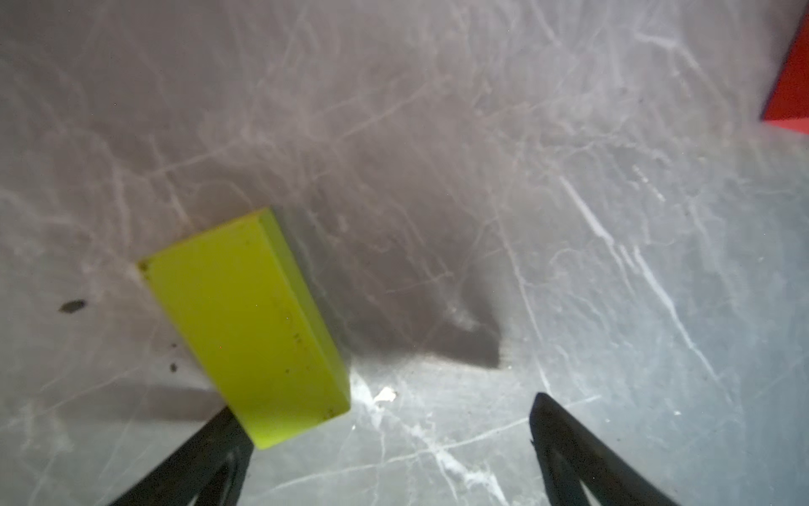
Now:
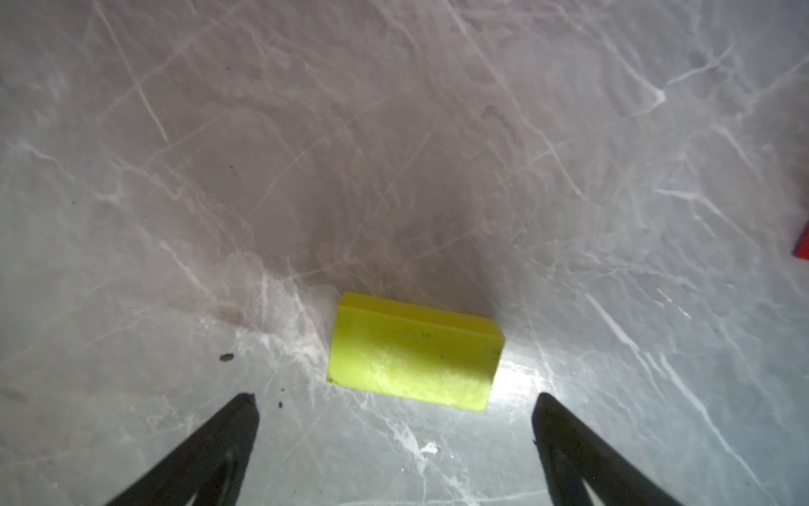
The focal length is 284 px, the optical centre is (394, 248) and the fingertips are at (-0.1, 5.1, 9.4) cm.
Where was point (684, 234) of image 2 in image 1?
[662, 94]
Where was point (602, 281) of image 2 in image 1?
[577, 159]
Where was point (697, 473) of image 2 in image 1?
[662, 375]
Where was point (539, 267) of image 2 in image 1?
[506, 141]
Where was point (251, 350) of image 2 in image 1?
[113, 292]
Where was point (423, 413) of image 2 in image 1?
[374, 352]
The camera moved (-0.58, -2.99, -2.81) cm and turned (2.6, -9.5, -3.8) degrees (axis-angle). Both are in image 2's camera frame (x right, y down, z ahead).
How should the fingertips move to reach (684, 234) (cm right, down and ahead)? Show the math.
In image 1: (662, 94)
Lens distortion: small
Without the rotation = (662, 94) rotated by (-2.6, 9.5, 3.8) degrees = (772, 104)
Parallax in y = 104 − 234 = -130 px
Pixels from centre = 104 − 248 = -144 px
Depth = (focal length × move down − pixels from centre × move ahead) / parallax = (284 × (-2.99) − (-144) × (-2.81)) / (-130) = (-849.16 − 404.64) / (-130) = -1253.8 / (-130) = 9.6 cm
Right of the camera = (x − centre x) × depth / focal length = (684 − 394) × 9.6 / 284 = 9.8 cm
Down from the camera = (y − centre y) × depth / focal length = (234 − 248) × 9.6 / 284 = -0.5 cm
Offset = (right, down, depth) − fingertips = (9.8, -0.5, 9.6) − (-0.1, 5.1, 9.4) = (9.9, -5.6, 0.2) cm
If I closed now, would that point be between the fingertips? no
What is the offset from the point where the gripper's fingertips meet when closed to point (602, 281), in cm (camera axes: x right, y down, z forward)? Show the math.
In image 1: (577, 159)
Lens distortion: small
Without the rotation = (577, 159) rotated by (-2.6, 9.5, 3.8) degrees = (655, 177)
Parallax in y = 177 − 281 = -104 px
Pixels from centre = 177 − 248 = -71 px
Depth = (focal length × move down − pixels from centre × move ahead) / parallax = (284 × (-2.99) − (-71) × (-2.81)) / (-104) = (-849.16 − 199.51) / (-104) = -1048.67 / (-104) = 10.1 cm
Right of the camera = (x − centre x) × depth / focal length = (602 − 394) × 10.1 / 284 = 7.4 cm
Down from the camera = (y − centre y) × depth / focal length = (281 − 248) × 10.1 / 284 = 1.2 cm
Offset = (right, down, depth) − fingertips = (7.4, 1.2, 10.1) − (-0.1, 5.1, 9.4) = (7.5, -3.9, 0.7) cm
If I closed now, would that point be between the fingertips? no
